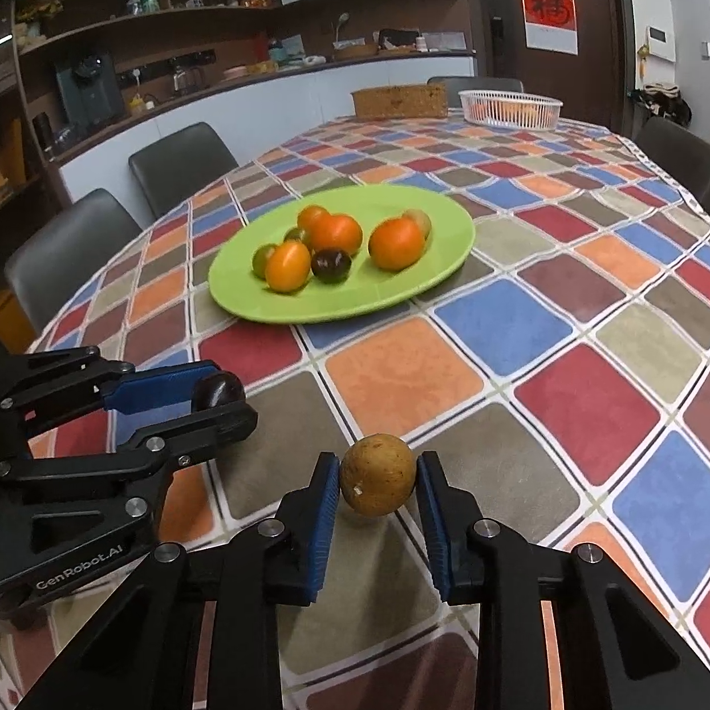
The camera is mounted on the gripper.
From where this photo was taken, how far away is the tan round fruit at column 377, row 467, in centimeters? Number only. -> 10.7
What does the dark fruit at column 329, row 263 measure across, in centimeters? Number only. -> 2.7
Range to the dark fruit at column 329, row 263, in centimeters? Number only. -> 22.9
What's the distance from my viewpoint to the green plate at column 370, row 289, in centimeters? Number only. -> 21.8
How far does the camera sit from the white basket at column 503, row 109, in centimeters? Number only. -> 59.4
